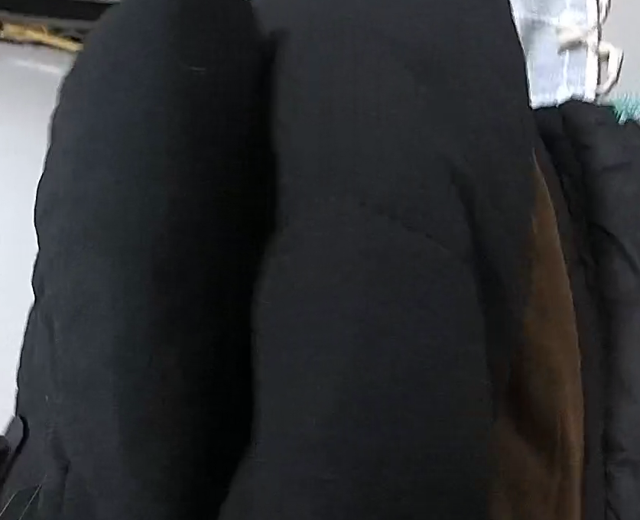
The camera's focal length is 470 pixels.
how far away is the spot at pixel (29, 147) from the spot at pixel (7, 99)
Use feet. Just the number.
0.9
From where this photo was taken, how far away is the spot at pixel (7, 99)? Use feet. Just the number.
4.6
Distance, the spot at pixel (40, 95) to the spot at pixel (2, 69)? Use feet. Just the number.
0.8
